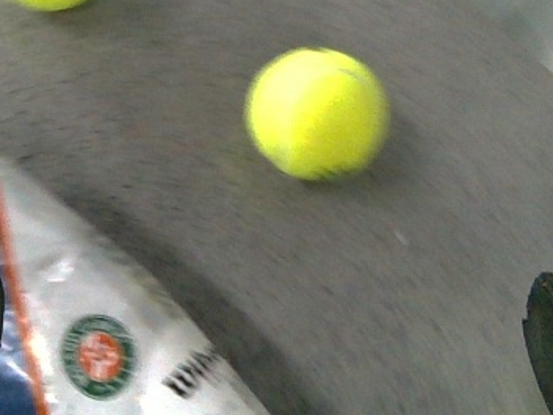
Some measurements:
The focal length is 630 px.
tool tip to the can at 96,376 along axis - 66 millimetres
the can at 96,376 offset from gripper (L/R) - left: 44 millimetres
